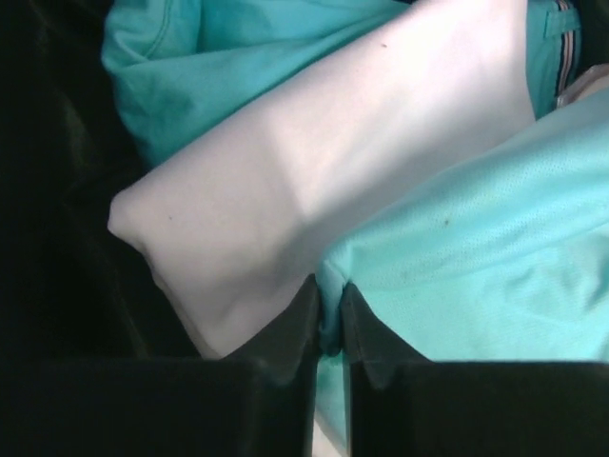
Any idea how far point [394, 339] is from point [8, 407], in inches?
2.7 inches
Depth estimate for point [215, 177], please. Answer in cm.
13.2 centimetres
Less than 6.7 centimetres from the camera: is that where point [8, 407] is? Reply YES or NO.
YES
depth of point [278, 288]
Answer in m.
0.140 metres
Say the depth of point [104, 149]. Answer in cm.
17.2 centimetres
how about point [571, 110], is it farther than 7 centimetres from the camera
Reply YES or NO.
YES
